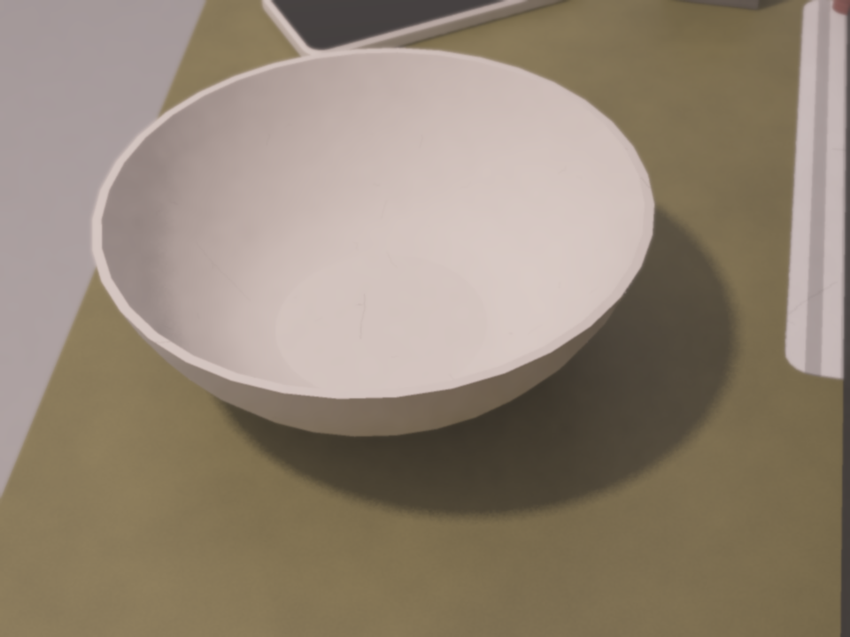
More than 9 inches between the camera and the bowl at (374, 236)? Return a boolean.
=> True
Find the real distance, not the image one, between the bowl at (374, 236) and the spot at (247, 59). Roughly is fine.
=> That's roughly 6 inches.
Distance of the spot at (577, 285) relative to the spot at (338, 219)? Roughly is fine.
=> roughly 4 inches
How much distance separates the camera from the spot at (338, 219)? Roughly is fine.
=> I'd say 19 inches.
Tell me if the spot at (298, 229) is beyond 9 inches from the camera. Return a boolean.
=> True
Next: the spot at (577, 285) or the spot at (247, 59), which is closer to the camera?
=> The spot at (577, 285), by the look of it.
